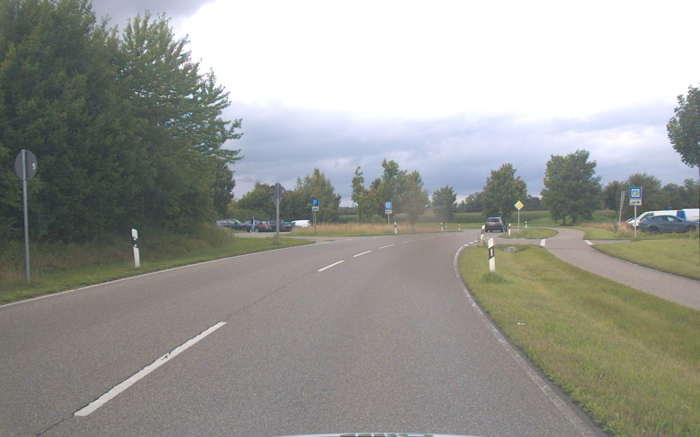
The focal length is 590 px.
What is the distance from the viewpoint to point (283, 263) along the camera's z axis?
18.3 metres

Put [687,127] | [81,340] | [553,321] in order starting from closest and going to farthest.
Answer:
[81,340] → [553,321] → [687,127]

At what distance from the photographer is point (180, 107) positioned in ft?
80.8

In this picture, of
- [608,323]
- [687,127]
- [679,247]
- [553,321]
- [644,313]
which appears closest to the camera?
[553,321]

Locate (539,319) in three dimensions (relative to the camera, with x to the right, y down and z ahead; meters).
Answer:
(2.69, 1.46, 8.61)

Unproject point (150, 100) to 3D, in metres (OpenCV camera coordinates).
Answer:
(-7.97, -4.24, 22.85)

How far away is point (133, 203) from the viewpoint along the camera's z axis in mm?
21201

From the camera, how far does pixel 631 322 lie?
362 inches

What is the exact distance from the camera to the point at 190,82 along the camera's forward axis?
2490 cm

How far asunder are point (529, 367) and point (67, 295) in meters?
8.35

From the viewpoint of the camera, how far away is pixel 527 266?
63.7 feet

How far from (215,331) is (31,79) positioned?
13614 millimetres

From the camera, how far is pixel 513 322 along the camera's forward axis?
334 inches

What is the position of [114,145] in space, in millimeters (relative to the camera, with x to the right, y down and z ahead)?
(-7832, -2153, 19115)

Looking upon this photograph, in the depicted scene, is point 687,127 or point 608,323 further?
point 687,127

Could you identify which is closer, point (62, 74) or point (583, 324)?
point (583, 324)

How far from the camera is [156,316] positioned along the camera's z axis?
870 cm

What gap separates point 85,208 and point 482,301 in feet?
43.1

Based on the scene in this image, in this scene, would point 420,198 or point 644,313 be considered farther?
point 420,198

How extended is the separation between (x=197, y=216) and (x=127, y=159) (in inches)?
455

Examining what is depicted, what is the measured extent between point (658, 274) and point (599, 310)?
8.00 meters

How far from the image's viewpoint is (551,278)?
52.3 ft

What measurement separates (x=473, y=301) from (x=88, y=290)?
7.40 m
